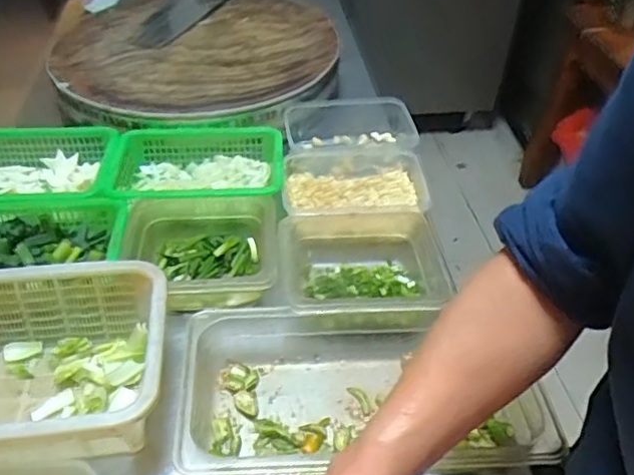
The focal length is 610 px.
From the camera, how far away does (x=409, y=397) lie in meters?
0.379

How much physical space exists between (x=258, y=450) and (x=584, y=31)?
1.448 meters

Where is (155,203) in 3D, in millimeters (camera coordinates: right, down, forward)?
(-191, -40, 712)

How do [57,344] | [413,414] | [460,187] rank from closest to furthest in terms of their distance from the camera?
[413,414], [57,344], [460,187]

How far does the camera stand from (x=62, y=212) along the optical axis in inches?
27.73

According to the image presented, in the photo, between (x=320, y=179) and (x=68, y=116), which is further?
(x=68, y=116)

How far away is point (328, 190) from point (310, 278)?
5.53 inches

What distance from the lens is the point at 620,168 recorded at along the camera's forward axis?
31.0cm

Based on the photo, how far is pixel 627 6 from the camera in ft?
4.940

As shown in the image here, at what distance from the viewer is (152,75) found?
2.942 ft

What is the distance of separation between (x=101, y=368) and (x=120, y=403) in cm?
4.7

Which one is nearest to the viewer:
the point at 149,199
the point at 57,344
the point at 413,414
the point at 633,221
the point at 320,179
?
the point at 633,221

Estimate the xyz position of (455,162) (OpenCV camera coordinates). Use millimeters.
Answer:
(486, -263, 2172)

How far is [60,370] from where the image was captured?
58.2cm

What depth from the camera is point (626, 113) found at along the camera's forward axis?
0.306 m

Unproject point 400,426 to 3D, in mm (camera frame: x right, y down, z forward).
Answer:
(51, 115, 373)

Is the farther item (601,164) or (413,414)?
(413,414)

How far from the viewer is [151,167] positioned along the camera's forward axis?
0.831m

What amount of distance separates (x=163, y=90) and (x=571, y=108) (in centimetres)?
116.6

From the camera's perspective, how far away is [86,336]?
0.616 m

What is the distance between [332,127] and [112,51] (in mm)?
388

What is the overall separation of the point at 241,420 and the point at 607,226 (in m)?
0.369

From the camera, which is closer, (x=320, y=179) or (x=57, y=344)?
(x=57, y=344)
